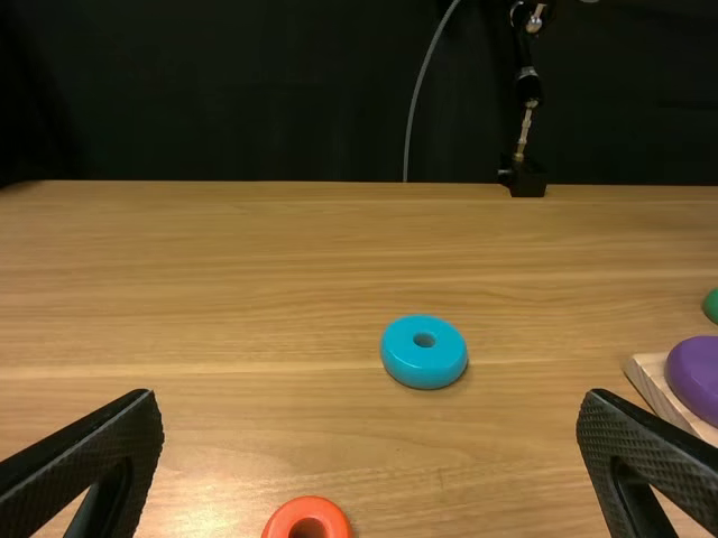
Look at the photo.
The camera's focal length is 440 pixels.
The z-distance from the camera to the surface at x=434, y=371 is 11.4 in.
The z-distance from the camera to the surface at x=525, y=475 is 9.7 in.
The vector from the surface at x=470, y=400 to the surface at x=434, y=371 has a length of 1.2 in.
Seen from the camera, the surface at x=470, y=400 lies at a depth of 11.5 in.
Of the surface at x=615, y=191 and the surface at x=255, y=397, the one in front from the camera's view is the surface at x=255, y=397.
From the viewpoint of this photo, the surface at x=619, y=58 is 25.4 in away.
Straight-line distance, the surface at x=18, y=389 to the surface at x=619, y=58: 31.7 in.
